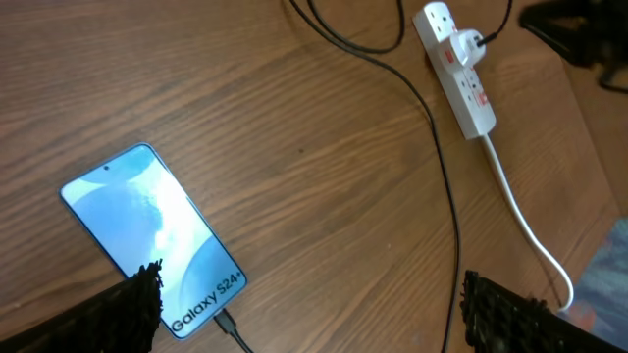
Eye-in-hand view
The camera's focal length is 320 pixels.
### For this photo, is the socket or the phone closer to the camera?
The phone

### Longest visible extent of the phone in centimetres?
About 15.7 cm

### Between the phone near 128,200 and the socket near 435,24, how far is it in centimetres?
About 44.7 cm

